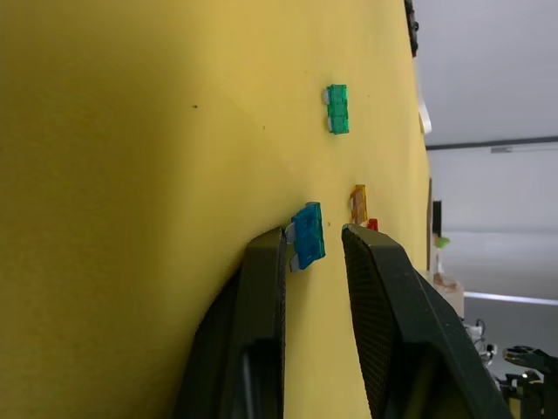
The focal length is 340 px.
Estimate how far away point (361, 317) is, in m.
0.081
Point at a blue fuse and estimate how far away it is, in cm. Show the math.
Pixel: (305, 231)
Edges: (302, 209), (307, 267)
Span in the image = sqrt((307 - 302)^2 + (267 - 209)^2) = 58 px
True span: about 1.7 cm
Depth = focal length * true span / span in the image = 340 * 1.7 / 58 = 10.0 cm
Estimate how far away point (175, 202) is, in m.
0.063
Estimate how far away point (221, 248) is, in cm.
7.4
